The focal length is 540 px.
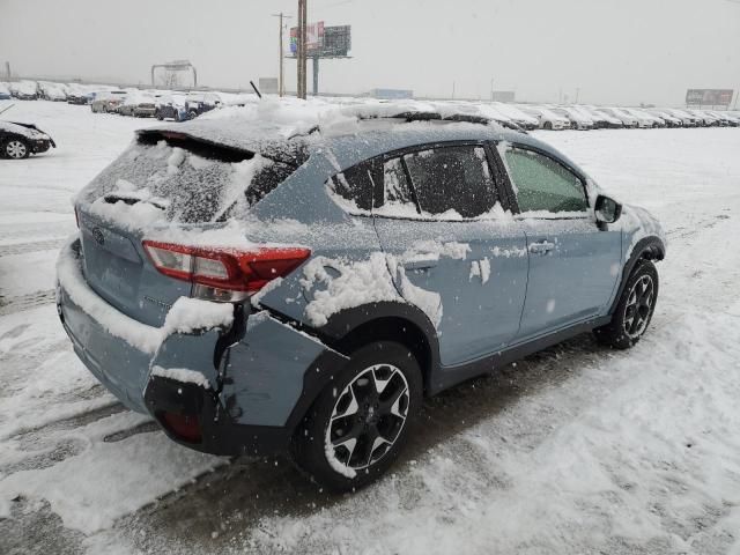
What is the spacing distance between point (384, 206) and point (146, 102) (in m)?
31.6

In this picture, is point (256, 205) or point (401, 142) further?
point (401, 142)

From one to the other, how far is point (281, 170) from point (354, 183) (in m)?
0.34

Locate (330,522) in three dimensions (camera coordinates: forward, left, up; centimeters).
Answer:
(234, 17, -107)

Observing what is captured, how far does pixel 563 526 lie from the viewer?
2.36 metres

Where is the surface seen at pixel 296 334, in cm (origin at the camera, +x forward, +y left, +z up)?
(208, 28, -22)

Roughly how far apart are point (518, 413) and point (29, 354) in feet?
10.9

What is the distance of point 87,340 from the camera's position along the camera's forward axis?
7.98ft

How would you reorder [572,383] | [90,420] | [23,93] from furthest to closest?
1. [23,93]
2. [572,383]
3. [90,420]

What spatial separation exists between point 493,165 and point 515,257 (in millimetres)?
522

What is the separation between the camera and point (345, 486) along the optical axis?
8.09 feet

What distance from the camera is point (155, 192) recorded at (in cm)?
231

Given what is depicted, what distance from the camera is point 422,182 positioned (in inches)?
103

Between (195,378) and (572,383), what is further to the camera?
(572,383)

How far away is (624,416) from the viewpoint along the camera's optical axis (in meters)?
3.23

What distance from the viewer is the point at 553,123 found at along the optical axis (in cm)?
3177

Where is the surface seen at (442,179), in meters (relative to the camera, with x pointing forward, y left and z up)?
(2.72, -0.37, 0.49)

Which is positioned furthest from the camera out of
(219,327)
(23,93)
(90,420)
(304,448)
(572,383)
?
(23,93)

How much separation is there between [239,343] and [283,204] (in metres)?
0.58

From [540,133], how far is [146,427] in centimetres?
2882

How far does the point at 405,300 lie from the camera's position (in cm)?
241

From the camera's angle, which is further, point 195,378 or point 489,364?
point 489,364

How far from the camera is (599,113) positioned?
3725 cm
